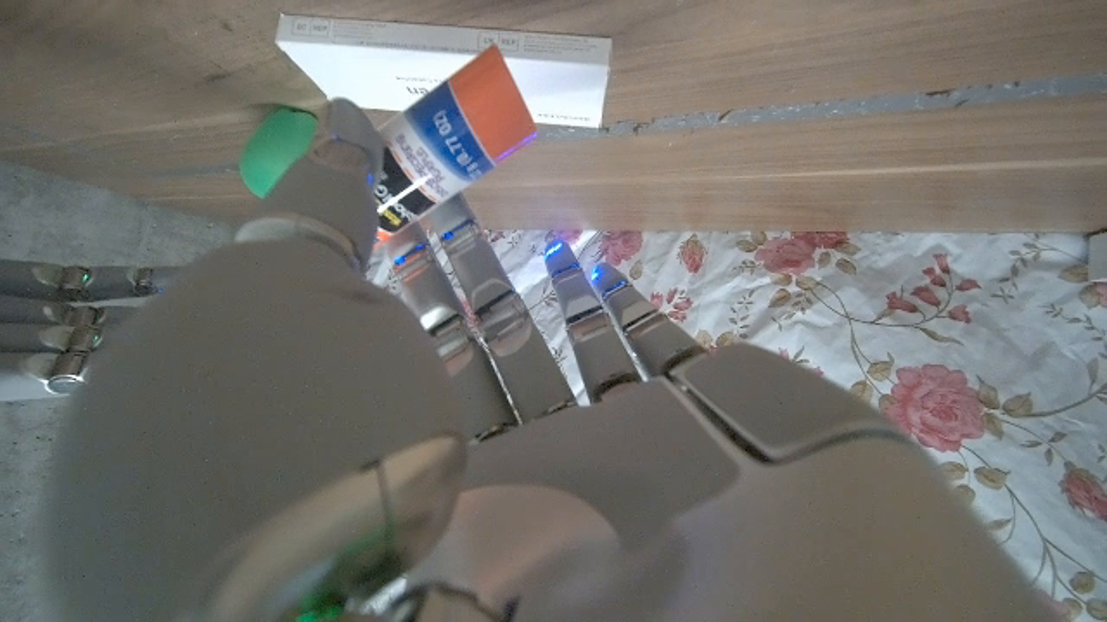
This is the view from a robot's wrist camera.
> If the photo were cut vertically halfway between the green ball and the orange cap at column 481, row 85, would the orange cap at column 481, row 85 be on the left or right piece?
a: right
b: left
a
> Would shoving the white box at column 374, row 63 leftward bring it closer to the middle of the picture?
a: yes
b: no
b
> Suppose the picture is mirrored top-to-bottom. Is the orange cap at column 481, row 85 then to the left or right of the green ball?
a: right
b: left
a
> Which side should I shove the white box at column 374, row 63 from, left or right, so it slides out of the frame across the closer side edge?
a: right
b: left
a
